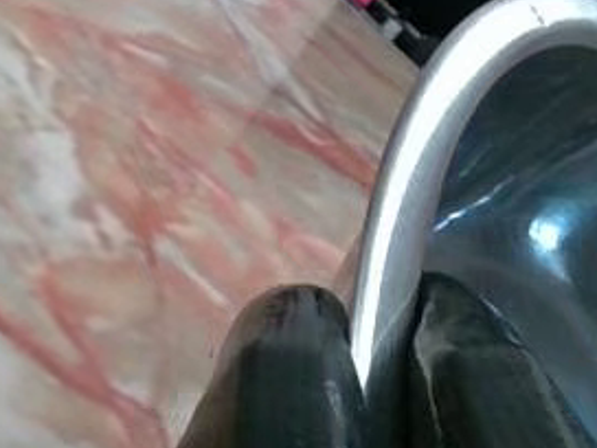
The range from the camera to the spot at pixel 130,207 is 35.9 centimetres.
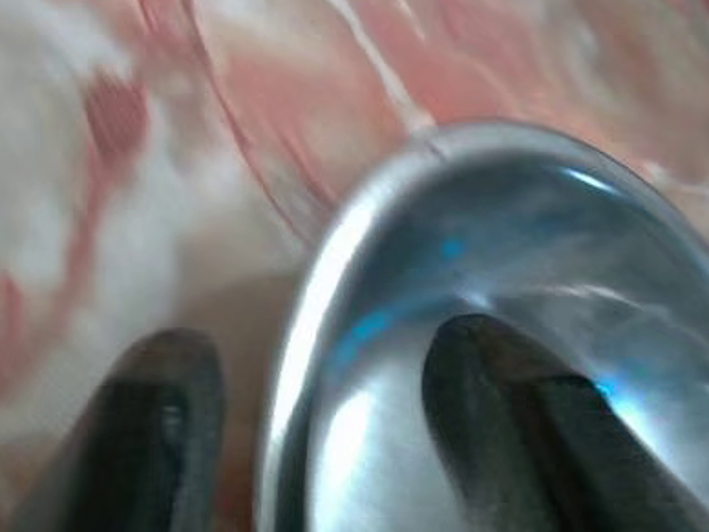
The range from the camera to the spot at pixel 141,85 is 15.4 centimetres.
